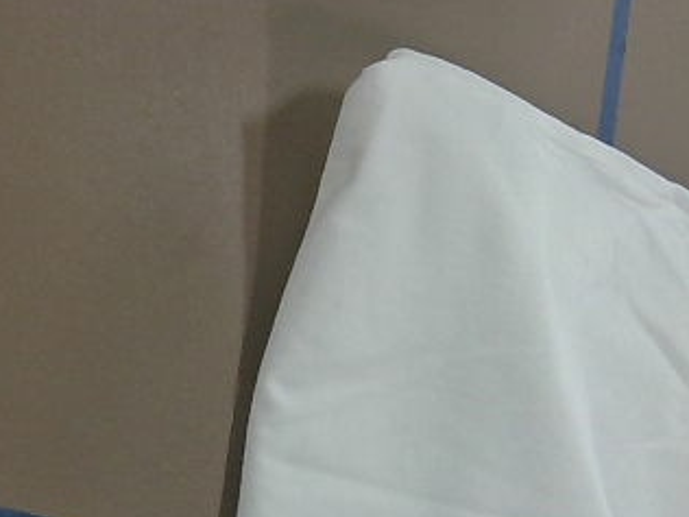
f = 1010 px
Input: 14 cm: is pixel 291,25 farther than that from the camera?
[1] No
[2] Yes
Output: [2]
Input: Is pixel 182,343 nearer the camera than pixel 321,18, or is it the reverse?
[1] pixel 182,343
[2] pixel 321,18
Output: [1]
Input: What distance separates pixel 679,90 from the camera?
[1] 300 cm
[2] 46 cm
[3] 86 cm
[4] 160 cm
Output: [2]
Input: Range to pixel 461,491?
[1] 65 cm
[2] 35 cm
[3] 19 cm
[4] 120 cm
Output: [2]
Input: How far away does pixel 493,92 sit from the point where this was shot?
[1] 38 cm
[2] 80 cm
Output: [1]
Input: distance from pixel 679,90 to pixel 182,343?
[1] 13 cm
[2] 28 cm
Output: [2]
